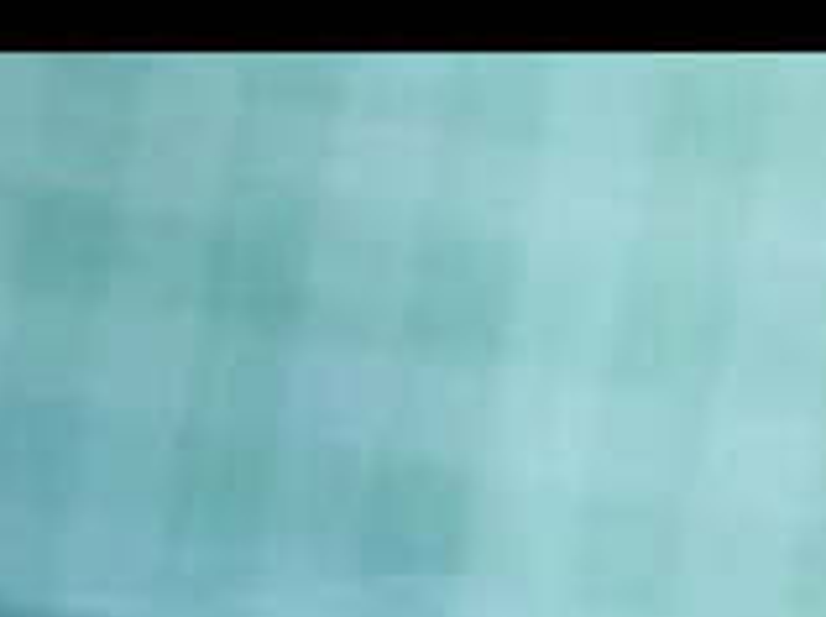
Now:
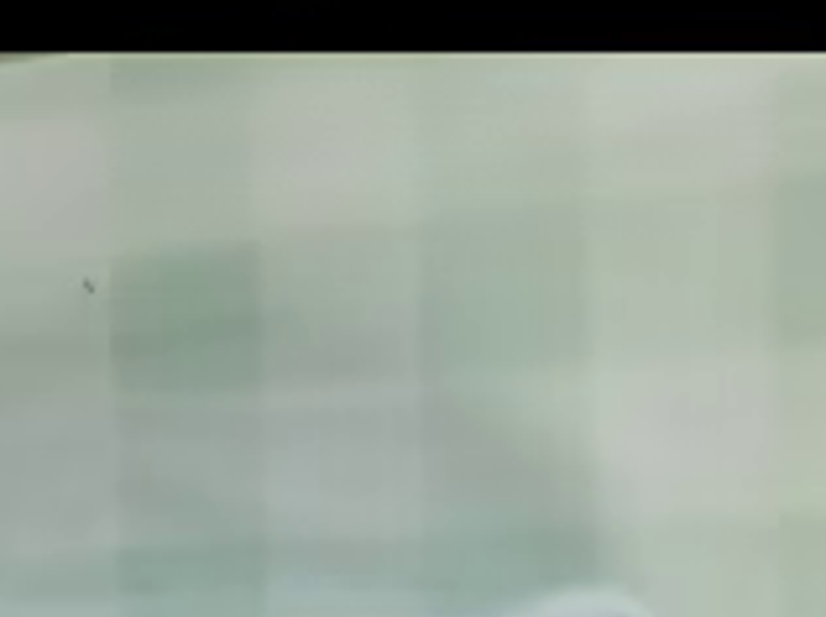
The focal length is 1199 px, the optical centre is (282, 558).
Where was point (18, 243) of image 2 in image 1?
out of view
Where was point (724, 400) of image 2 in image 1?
out of view
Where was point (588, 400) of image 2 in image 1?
out of view
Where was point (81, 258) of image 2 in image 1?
out of view
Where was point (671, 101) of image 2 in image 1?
out of view
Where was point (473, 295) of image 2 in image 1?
out of view
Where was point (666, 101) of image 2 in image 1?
out of view
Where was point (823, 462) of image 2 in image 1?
out of view
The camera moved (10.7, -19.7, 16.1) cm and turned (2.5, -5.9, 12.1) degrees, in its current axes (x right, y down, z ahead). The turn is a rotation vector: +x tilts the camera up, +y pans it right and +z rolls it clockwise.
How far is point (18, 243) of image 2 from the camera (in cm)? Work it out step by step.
In image 1: out of view, so can't triangulate
Estimated depth ≈ 32.4 cm
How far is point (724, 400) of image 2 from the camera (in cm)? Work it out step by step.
In image 1: out of view, so can't triangulate
Estimated depth ≈ 27.9 cm
